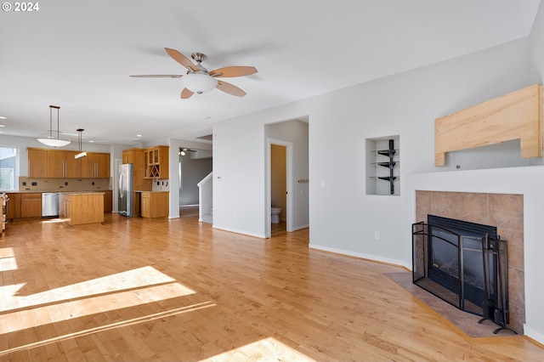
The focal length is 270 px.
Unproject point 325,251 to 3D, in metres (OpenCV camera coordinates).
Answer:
(0.88, 1.18, 4.43)

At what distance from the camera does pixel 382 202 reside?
3.83 m

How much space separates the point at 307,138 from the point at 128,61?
14.1 ft

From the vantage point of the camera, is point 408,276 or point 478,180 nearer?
point 478,180

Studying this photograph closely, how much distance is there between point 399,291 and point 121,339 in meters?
2.65

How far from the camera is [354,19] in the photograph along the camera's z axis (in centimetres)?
244

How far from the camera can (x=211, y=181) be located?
8422mm

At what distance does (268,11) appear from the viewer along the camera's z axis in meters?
2.30

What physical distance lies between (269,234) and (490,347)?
401 centimetres

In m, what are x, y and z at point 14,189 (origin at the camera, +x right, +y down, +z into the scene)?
(-8.14, 0.28, 8.42)

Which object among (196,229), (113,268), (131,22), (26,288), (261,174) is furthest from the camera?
(196,229)

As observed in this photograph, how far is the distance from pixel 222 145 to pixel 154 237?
255cm

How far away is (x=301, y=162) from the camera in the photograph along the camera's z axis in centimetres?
639

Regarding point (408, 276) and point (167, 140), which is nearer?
point (408, 276)

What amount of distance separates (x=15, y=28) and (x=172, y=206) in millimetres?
6384

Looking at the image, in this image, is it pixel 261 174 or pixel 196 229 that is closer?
pixel 261 174

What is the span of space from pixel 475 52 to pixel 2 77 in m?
6.08

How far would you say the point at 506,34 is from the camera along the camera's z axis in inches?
107

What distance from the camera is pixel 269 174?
555cm

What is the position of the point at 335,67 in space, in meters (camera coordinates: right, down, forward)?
(0.83, -1.48, 3.46)

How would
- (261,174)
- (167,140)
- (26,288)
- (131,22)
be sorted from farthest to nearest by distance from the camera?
(167,140) → (261,174) → (26,288) → (131,22)

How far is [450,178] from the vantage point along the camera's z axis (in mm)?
2777

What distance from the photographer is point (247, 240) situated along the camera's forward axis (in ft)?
17.3
